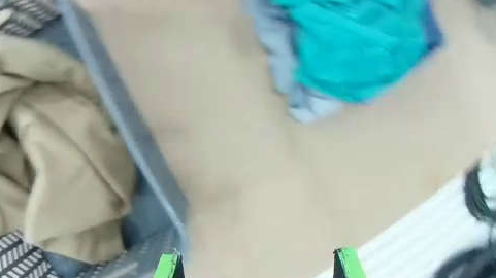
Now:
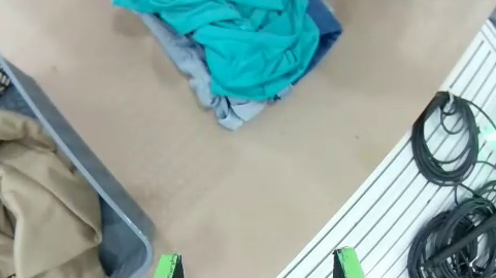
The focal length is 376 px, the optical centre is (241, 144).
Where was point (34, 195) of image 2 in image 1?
[65, 152]
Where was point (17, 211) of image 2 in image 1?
[39, 167]
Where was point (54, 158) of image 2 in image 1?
[95, 112]
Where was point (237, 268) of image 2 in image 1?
[268, 269]
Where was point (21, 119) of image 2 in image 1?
[65, 62]
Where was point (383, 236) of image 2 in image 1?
[412, 259]
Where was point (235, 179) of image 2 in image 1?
[291, 176]
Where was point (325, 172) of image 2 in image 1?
[385, 190]
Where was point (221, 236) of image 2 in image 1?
[260, 233]
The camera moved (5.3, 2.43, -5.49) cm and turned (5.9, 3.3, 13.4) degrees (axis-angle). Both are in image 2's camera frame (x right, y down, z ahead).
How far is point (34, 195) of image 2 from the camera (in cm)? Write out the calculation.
Same point in image 1: (65, 152)
Lens distortion: too large to triangulate
Estimated depth ≈ 35.8 cm
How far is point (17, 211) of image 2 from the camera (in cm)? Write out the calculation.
Same point in image 1: (39, 167)
Lens distortion: too large to triangulate
Estimated depth ≈ 34.6 cm
